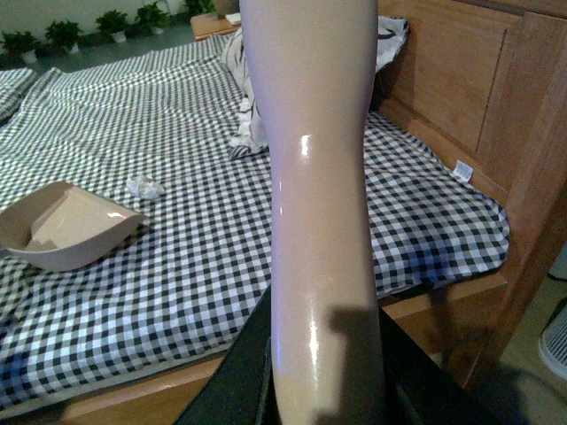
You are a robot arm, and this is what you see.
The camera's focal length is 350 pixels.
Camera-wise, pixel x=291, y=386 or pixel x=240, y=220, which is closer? pixel x=291, y=386
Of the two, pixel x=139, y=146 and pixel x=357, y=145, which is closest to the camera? pixel x=357, y=145
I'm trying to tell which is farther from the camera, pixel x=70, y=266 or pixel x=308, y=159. pixel x=70, y=266
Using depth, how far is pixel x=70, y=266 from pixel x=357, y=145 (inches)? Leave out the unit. 22.8
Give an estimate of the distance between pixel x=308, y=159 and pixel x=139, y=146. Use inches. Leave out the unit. 34.3
